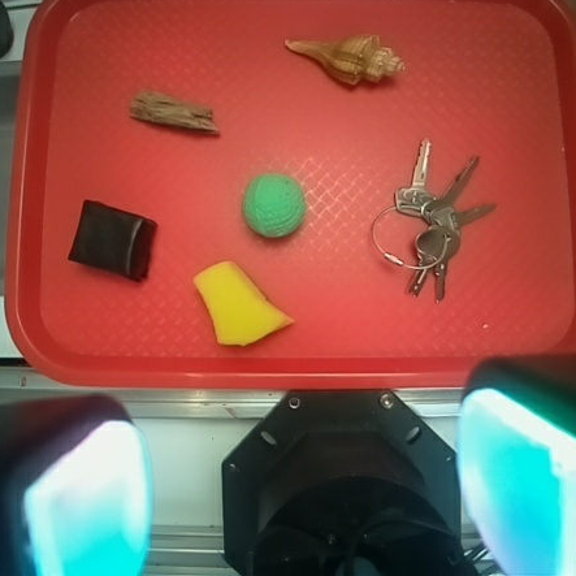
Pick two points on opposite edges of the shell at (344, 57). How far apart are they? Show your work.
True span ~ 3.1 cm
Edge pixels: (343, 39), (346, 83)
Span in the image = sqrt((346 - 343)**2 + (83 - 39)**2) = 44 px
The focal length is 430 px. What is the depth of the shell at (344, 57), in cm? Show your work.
Distance = focal length * true span / span in the image = 430 * 3.1 / 44 = 30.3 cm
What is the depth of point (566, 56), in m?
0.294
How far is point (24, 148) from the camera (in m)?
0.281
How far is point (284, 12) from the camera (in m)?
0.301
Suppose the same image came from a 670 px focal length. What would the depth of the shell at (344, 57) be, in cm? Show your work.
Distance = focal length * true span / span in the image = 670 * 3.1 / 44 = 47.2 cm
